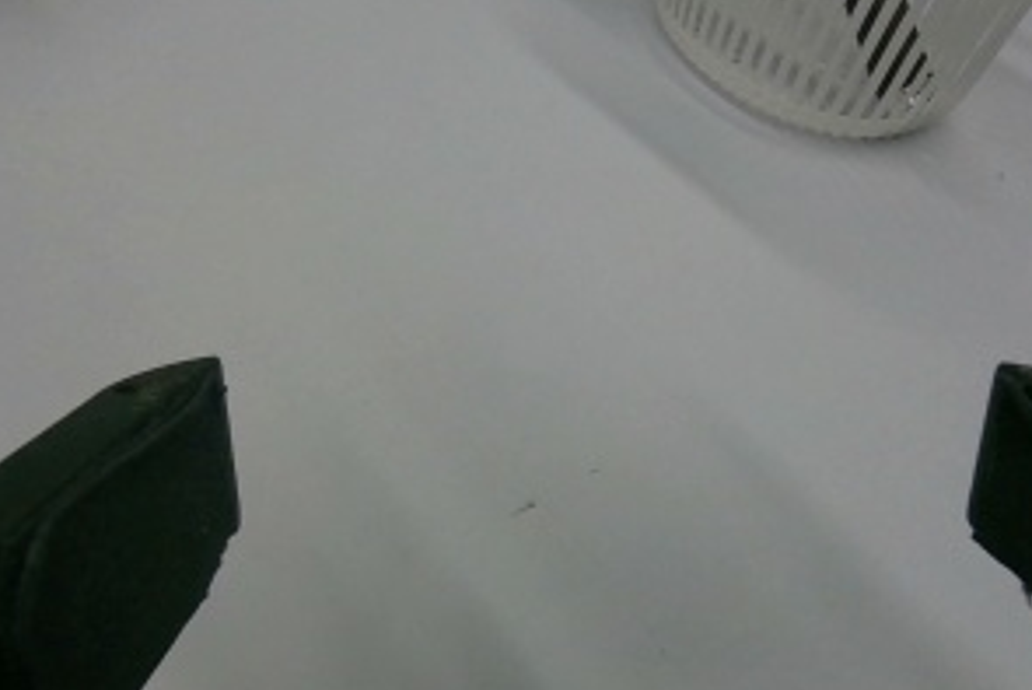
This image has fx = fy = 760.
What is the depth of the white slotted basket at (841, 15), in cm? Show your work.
True size ≈ 11.5 cm
Opposite edges: (662, 28), (1012, 28)
Size in pixels = 1012 - 662 = 350 px
Distance = focal length × true size / size in pixels = 760 × 11.5 / 350 = 25.0 cm
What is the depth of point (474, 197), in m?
0.232
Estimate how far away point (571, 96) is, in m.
0.268
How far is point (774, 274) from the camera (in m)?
0.227
